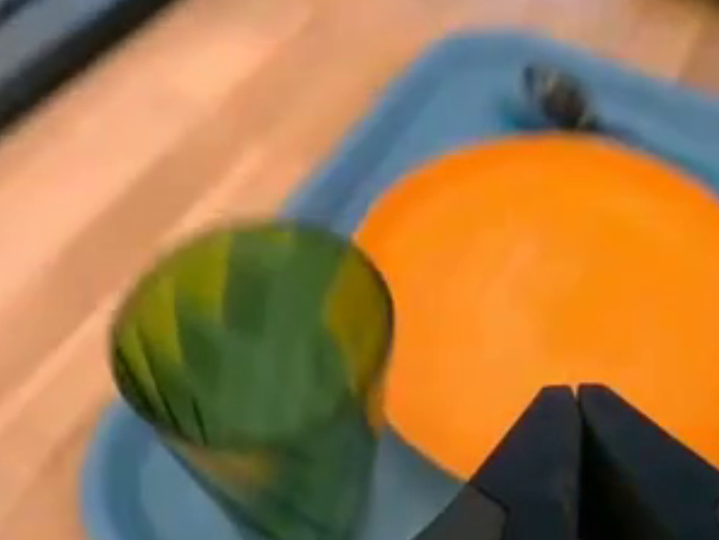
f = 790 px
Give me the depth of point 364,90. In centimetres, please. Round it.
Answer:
It's about 58 centimetres away.
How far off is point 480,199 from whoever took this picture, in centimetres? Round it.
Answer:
About 48 centimetres from the camera.
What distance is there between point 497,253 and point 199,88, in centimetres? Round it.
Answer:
I'd say 25 centimetres.
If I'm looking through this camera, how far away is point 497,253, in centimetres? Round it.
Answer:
Around 47 centimetres.
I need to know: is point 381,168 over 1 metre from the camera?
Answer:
nope
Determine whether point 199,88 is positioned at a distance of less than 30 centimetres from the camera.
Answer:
nope
